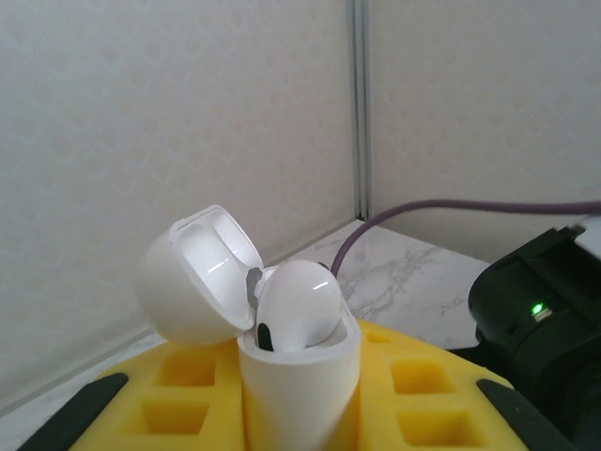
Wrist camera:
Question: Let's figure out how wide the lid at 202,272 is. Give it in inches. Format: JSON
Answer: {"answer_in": 1.1}

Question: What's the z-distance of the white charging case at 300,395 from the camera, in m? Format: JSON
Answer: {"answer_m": 0.056}

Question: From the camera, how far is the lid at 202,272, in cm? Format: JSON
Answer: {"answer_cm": 6.3}

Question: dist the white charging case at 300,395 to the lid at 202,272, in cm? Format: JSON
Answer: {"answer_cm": 2.6}

